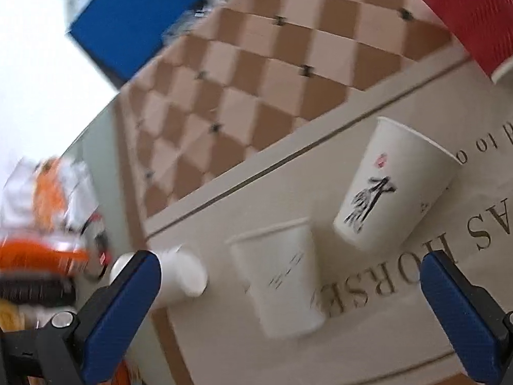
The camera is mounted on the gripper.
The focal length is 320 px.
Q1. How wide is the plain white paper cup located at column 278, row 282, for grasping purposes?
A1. 0.060 m

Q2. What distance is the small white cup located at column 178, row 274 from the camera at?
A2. 0.288 m

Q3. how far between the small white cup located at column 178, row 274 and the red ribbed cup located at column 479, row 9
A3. 0.363 m

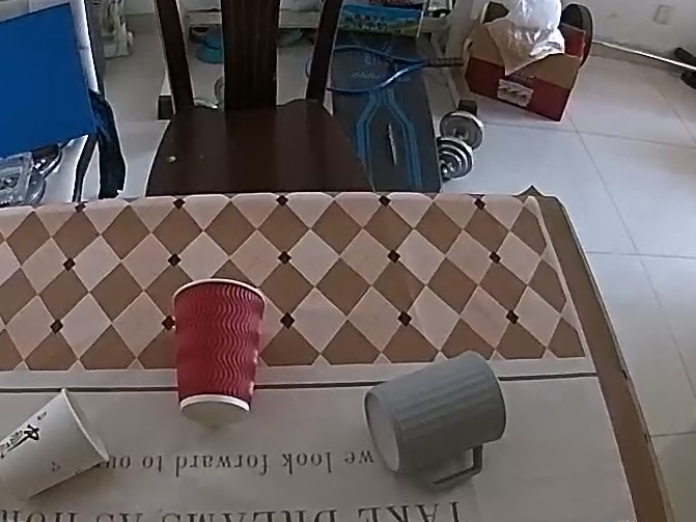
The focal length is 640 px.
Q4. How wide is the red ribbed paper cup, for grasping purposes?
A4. 0.075 m

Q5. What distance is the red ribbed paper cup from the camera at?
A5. 0.553 m

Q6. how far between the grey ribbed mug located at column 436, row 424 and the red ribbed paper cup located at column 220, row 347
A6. 0.196 m

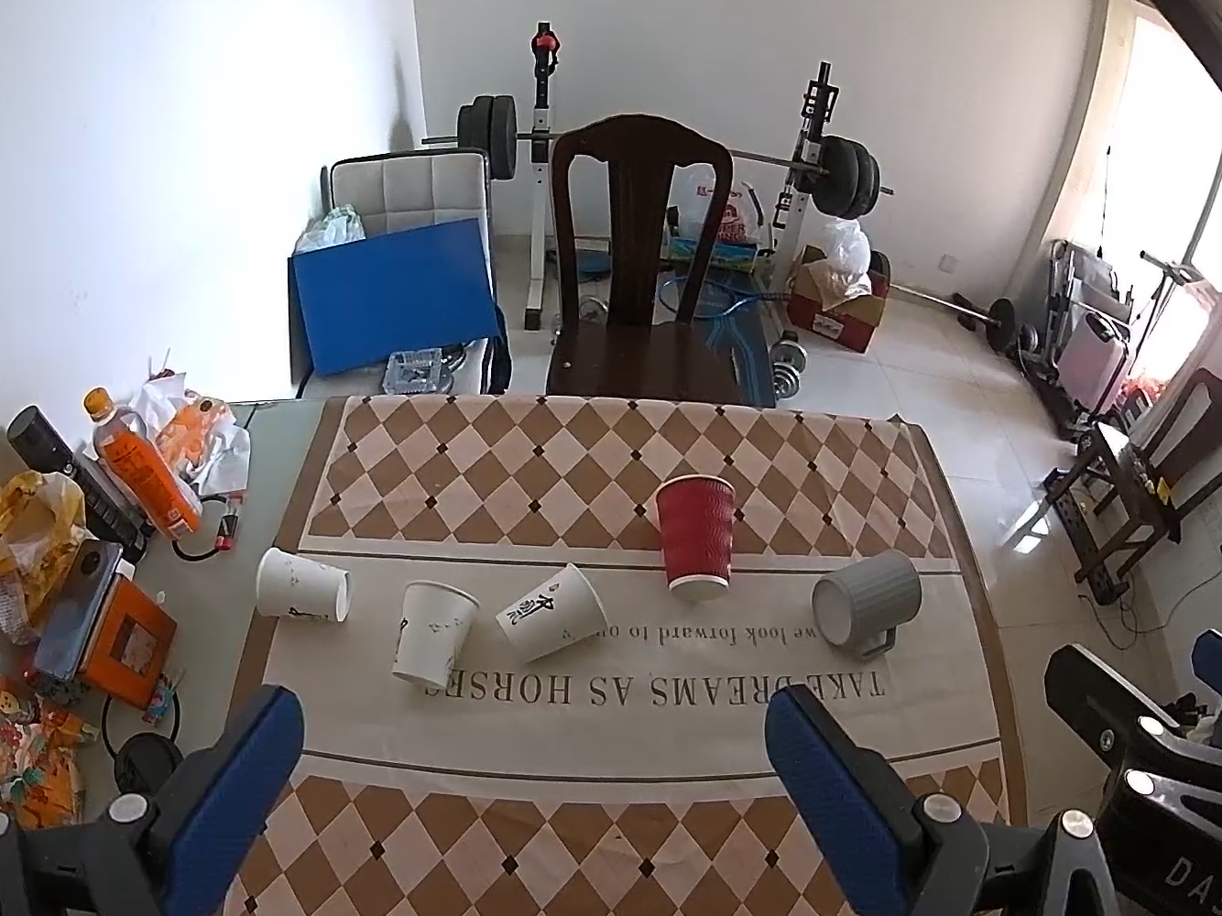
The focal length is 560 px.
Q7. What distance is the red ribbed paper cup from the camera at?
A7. 0.548 m

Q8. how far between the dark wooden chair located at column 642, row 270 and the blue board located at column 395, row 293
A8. 0.596 m

